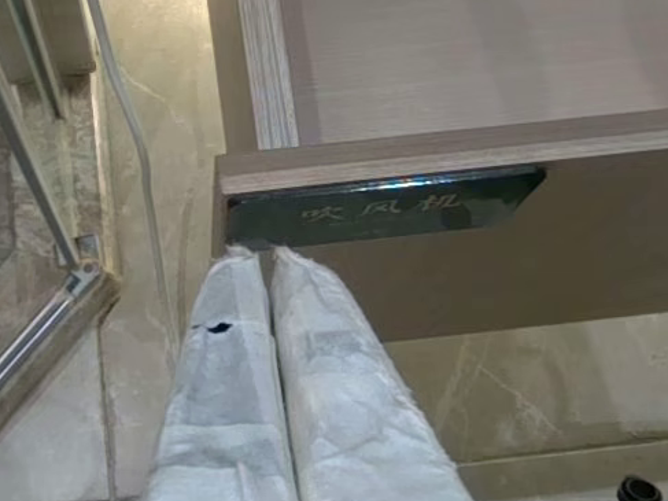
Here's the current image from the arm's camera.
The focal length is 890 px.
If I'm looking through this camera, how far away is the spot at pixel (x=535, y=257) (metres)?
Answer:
0.364 meters
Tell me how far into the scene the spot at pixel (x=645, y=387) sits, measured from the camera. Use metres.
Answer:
0.714 meters
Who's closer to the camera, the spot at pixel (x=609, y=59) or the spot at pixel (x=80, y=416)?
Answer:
the spot at pixel (x=609, y=59)
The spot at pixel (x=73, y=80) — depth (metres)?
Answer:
0.679 meters
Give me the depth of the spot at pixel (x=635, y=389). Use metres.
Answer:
0.712 meters
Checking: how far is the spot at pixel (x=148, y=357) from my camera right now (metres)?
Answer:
0.658 meters
